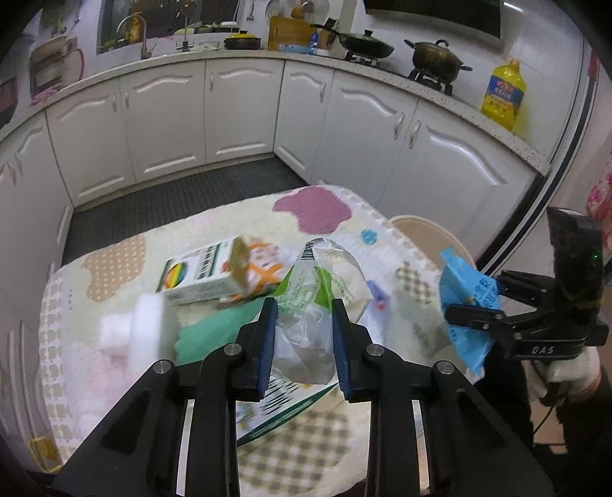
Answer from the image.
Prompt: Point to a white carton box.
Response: (203,274)

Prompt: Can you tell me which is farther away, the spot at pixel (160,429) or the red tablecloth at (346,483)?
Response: no red tablecloth visible

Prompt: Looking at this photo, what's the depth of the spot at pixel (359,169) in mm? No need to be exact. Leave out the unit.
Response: 950

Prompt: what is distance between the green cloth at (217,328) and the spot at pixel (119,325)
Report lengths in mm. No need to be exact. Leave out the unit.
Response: 107

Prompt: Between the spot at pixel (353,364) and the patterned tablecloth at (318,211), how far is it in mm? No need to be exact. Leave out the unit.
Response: 332

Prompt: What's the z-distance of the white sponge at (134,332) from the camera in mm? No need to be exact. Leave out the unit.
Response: 150

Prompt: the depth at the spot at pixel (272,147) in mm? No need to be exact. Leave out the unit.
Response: 1487

